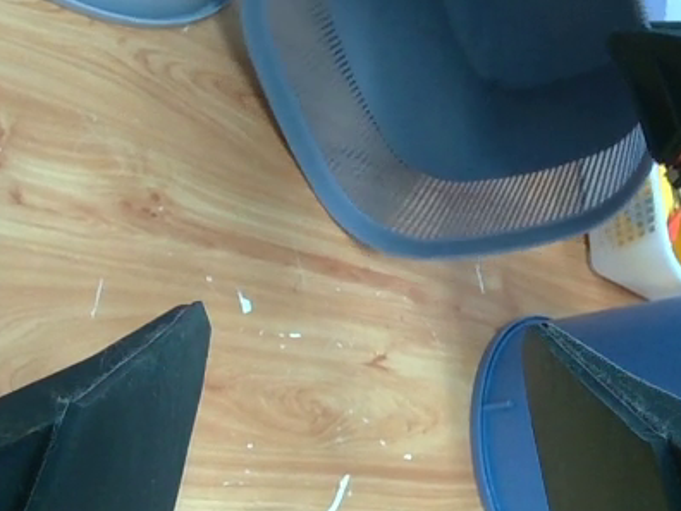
### If the gripper moves 50 cm in the direction it points, is it still short of the large grey-blue plastic bin at <399, 12>, or not?
[a] Yes
[b] No
b

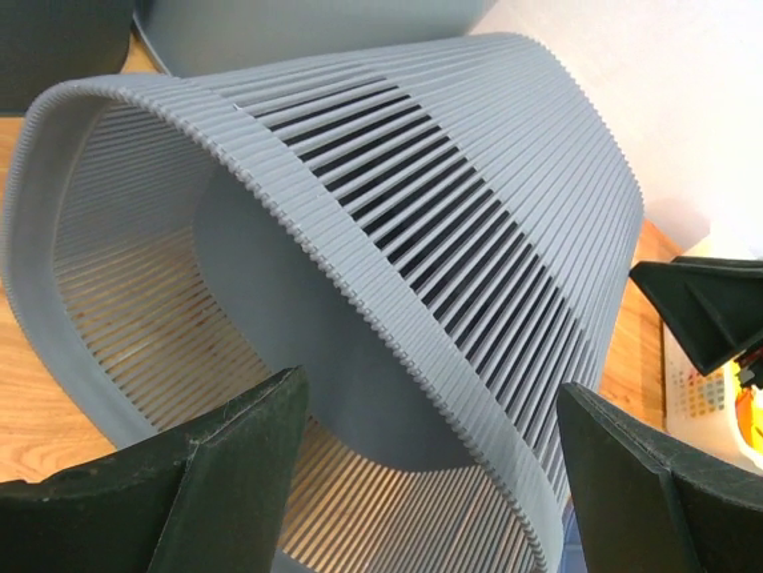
### If the gripper moves 1.8 cm in the direction it points, is it still short of the large slatted container at <406, 220>, or not?
[a] No
[b] Yes
b

